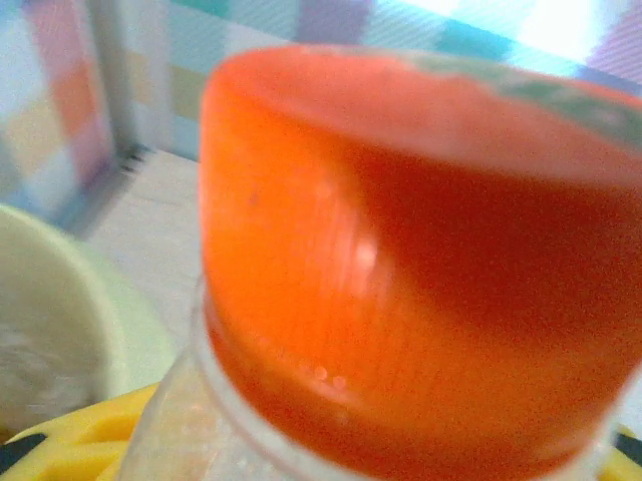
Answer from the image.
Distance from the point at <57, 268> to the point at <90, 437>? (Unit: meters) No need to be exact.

Somewhere around 0.19 metres.

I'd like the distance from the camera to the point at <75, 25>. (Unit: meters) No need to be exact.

About 0.50 metres from the camera.

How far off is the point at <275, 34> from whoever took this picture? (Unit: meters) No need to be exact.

Looks like 0.52 metres.

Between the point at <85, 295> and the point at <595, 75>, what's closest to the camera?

It looks like the point at <85, 295> is nearer.

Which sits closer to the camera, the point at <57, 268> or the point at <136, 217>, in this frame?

The point at <57, 268>, it seems.

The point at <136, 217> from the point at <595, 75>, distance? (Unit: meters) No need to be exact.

The distance is about 0.65 metres.

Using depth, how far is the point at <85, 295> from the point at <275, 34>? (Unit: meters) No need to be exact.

Straight line: 0.44 metres.

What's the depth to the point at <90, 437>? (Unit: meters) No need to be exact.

Roughly 0.06 metres from the viewpoint.

